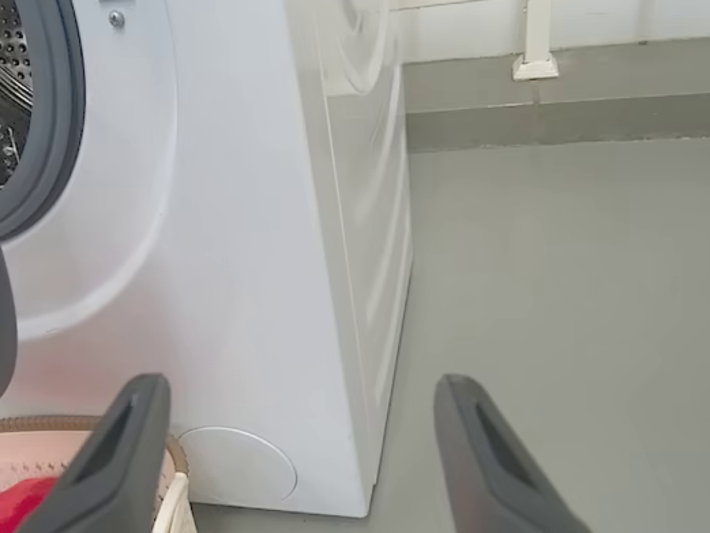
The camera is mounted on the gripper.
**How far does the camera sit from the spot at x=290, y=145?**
35.3 cm.

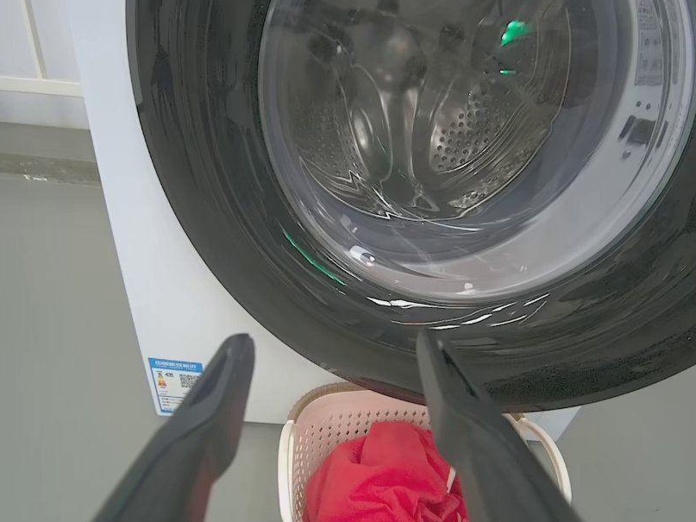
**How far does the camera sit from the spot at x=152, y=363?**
51.0 cm.

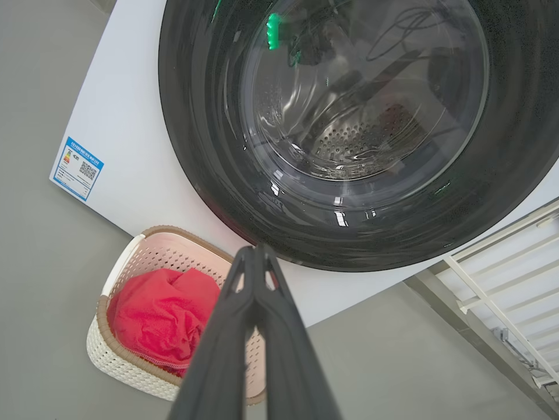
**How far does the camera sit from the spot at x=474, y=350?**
139.5 cm.

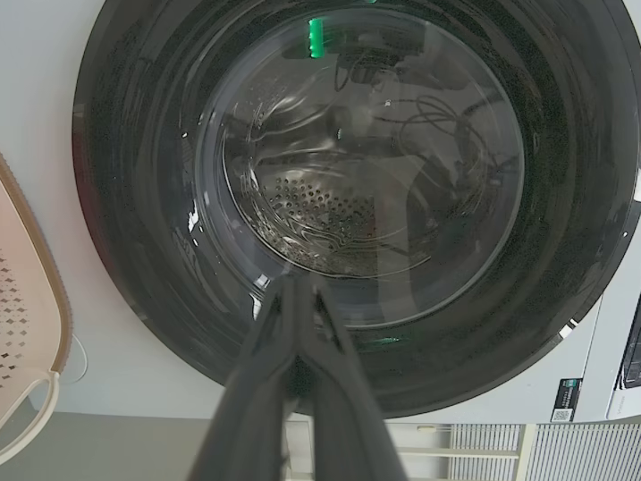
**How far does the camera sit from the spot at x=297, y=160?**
40.0 cm.

